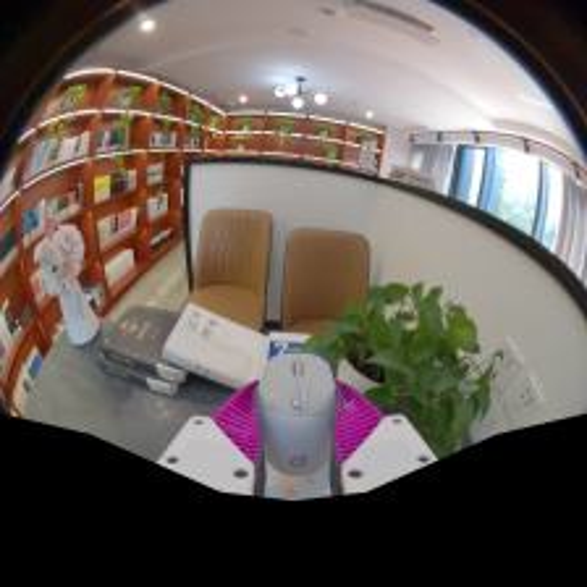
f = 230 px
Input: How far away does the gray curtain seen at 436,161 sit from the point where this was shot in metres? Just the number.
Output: 2.728
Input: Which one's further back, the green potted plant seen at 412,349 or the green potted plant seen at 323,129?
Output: green potted plant seen at 323,129
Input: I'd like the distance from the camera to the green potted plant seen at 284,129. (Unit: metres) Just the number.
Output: 3.524
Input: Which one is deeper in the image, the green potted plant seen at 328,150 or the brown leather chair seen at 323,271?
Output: green potted plant
